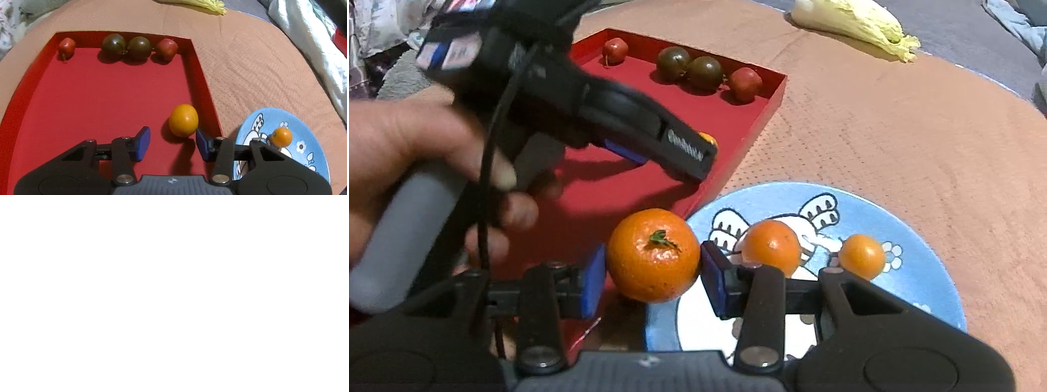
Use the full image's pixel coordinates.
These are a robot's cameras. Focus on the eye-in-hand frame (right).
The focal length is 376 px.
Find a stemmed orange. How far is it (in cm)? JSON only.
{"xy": [652, 262], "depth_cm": 12.6}
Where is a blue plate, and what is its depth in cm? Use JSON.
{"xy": [911, 232], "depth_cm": 21.4}
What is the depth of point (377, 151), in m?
0.117
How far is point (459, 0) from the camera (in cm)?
14.6
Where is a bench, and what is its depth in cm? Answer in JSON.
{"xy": [871, 130], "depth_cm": 32.7}
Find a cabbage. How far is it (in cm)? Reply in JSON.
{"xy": [850, 18], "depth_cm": 46.6}
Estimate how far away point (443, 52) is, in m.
0.135
